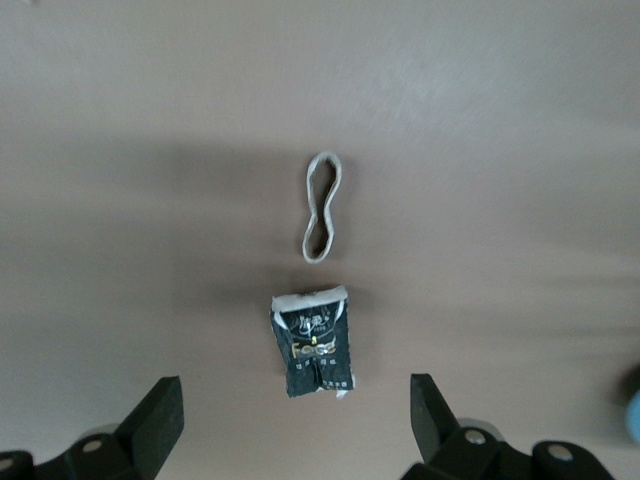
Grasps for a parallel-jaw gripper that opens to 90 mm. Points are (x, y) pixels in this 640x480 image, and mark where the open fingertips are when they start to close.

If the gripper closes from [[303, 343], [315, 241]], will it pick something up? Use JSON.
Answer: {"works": false, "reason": "finger_hits_object"}

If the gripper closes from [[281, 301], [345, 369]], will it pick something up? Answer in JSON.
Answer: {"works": false, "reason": "too_narrow"}

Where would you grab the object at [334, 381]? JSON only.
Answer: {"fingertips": [[266, 340], [363, 331]]}

